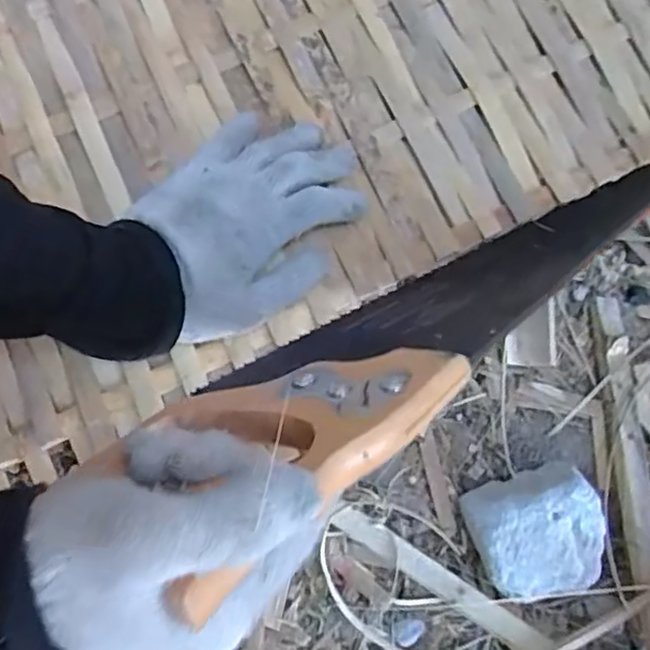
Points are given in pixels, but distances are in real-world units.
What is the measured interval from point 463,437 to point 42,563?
349 mm

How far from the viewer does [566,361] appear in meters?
0.51

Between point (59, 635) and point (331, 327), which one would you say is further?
point (331, 327)

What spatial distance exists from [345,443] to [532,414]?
289 mm

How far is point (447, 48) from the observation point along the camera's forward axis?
0.47 metres

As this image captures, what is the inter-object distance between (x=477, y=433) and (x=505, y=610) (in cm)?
12.7

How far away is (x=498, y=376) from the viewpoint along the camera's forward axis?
1.655ft

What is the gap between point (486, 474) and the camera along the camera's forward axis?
1.604ft

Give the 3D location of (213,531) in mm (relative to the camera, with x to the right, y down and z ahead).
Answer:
(-37, 69, 211)

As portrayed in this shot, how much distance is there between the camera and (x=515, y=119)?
1.504ft

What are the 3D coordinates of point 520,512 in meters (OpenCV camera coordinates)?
(0.135, 0.130, 0.437)

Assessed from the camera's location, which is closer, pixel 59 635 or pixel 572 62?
pixel 59 635

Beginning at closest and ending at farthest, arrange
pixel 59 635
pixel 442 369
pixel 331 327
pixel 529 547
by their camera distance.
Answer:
pixel 59 635, pixel 442 369, pixel 331 327, pixel 529 547

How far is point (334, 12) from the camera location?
46.5 cm

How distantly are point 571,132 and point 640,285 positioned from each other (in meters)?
0.15

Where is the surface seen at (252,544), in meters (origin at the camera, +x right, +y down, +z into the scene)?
(-0.025, 0.076, 0.217)

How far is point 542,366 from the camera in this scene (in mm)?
507

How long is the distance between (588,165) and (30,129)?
399mm

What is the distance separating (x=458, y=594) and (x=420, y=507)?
0.214 ft

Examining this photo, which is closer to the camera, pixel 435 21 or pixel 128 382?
pixel 128 382

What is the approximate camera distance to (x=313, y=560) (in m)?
0.46

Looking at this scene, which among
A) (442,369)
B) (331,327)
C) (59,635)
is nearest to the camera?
(59,635)

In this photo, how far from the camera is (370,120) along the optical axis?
448 millimetres
